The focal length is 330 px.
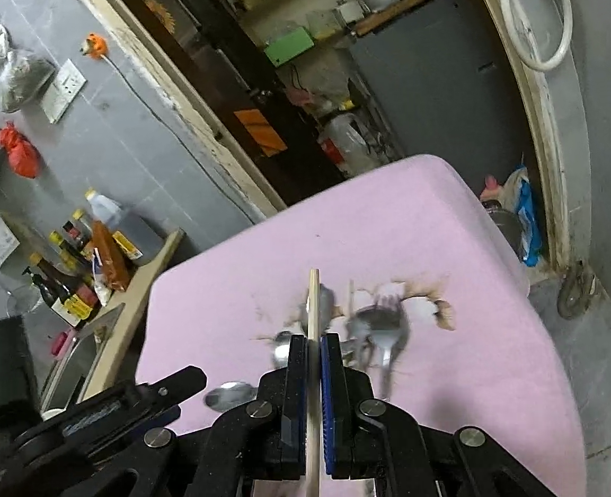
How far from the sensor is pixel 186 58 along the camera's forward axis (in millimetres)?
662

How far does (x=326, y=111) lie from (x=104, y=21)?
146.9 centimetres

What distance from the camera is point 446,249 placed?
277mm

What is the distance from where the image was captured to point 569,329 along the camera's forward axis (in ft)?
2.352

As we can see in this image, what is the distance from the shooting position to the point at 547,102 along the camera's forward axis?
1.745ft

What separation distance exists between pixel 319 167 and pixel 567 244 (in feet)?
3.724

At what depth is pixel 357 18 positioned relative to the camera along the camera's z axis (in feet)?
4.668

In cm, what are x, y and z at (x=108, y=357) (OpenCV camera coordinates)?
(-39.4, 21.3, 53.9)

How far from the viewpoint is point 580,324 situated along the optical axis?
2.292 ft

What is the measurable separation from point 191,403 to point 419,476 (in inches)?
13.38

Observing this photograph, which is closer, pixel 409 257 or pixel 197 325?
pixel 409 257

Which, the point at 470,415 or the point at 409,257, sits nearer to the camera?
the point at 470,415

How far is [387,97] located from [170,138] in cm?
64.9

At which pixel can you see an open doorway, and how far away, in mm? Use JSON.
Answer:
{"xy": [306, 36], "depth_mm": 1469}

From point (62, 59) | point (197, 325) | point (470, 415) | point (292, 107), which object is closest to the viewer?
point (470, 415)

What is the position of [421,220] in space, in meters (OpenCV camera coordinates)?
(0.119, -0.030, 0.322)

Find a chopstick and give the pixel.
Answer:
[313,323]

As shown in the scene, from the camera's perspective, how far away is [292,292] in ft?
1.215

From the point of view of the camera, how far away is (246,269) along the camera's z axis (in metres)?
0.440
